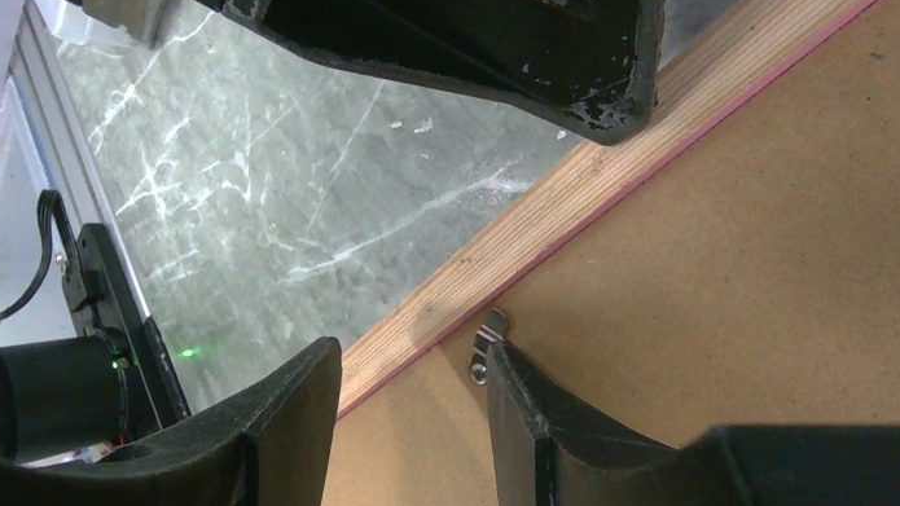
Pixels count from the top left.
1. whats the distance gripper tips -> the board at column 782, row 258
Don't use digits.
eighty-seven millimetres
